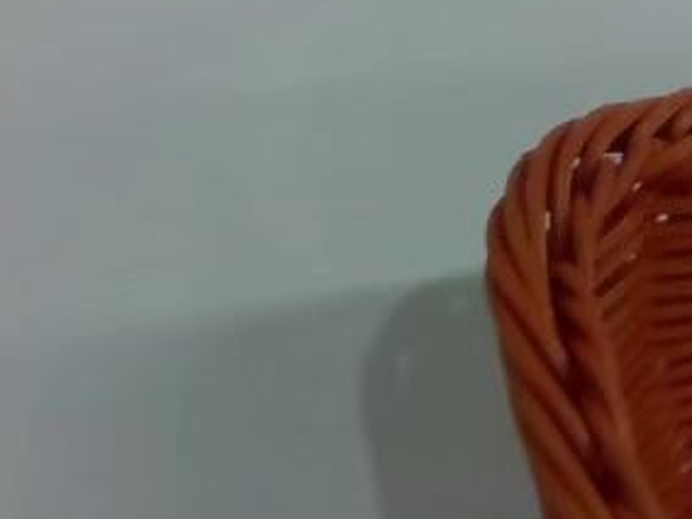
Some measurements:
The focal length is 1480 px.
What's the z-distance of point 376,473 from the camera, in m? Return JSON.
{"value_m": 0.277}

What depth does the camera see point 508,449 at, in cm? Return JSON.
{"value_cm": 28.3}

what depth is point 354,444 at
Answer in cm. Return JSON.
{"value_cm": 28.1}

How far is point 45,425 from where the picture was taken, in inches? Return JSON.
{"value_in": 10.9}

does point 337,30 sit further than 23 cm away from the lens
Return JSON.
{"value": true}

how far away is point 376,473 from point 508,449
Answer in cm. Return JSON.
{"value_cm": 2.6}

